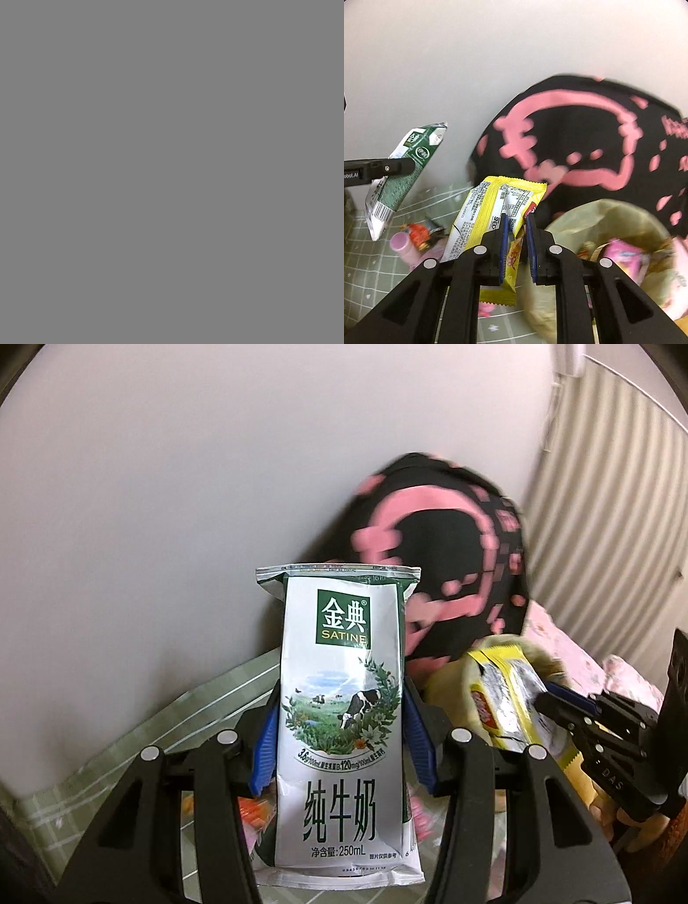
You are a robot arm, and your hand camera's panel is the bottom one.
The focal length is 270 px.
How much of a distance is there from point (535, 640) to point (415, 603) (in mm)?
1023

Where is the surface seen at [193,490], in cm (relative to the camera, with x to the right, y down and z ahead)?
(-11.4, -10.0, 16.3)

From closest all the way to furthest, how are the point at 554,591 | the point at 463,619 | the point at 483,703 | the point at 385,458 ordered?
1. the point at 483,703
2. the point at 385,458
3. the point at 463,619
4. the point at 554,591

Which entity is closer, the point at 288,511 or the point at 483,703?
the point at 483,703

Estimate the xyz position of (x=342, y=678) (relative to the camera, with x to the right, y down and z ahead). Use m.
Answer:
(-0.001, 0.022, 0.108)

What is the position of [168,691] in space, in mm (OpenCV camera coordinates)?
(-197, 75, 250)

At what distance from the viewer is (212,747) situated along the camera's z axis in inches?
2.83

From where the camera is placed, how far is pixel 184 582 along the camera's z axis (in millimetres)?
204

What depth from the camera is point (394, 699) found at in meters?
0.106

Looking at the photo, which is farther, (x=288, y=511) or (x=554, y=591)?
(x=554, y=591)

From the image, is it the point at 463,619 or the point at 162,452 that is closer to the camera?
the point at 162,452

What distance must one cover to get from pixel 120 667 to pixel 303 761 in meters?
0.217

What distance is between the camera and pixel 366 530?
269 millimetres

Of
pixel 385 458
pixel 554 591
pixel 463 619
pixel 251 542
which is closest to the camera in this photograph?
pixel 251 542

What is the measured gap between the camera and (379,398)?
221 millimetres

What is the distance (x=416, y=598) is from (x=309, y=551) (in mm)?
150

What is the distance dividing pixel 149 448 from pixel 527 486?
2.063 metres

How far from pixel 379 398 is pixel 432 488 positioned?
142 mm

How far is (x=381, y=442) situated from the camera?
0.889 feet

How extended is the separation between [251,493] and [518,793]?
10.14 inches

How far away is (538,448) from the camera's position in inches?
42.99

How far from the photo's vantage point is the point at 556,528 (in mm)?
1401

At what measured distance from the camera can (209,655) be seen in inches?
10.79
